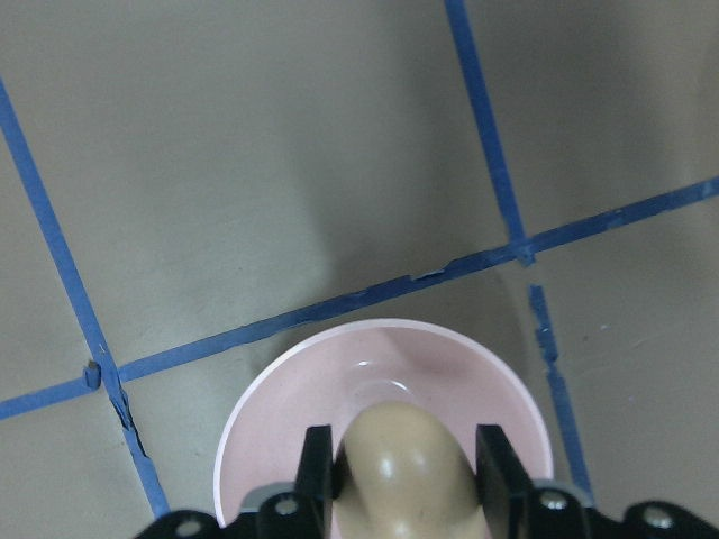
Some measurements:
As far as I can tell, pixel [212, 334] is 302 mm from the camera.
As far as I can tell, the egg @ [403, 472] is 146 mm from the camera.
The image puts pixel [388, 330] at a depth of 253 mm.
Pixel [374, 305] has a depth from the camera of 301 mm.
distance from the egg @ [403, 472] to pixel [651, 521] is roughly 64 mm
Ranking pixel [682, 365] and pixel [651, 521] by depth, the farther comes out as pixel [682, 365].
